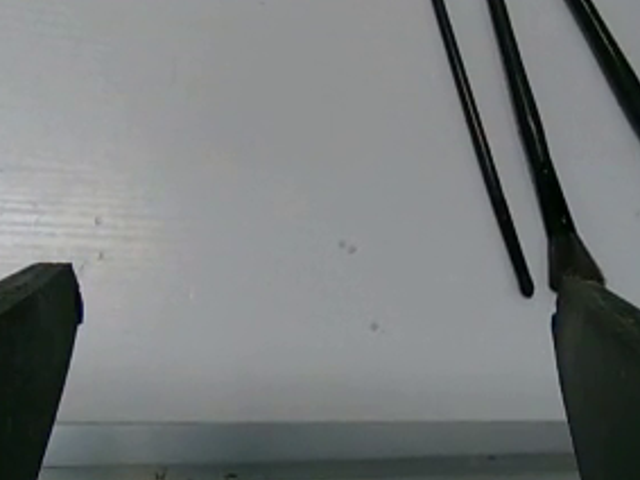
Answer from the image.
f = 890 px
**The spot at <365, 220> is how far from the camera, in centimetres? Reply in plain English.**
Measured from the camera, the spot at <365, 220> is 43.5 centimetres away.

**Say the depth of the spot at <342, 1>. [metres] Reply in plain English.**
From where the picture was taken, the spot at <342, 1> is about 0.441 metres away.

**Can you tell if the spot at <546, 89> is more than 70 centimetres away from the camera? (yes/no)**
no

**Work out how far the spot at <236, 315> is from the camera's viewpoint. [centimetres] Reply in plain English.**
The spot at <236, 315> is at a depth of 41.7 centimetres.

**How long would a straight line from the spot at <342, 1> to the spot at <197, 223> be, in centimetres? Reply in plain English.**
The direct distance between the spot at <342, 1> and the spot at <197, 223> works out to 13.3 centimetres.

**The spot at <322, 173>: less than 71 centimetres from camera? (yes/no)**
yes

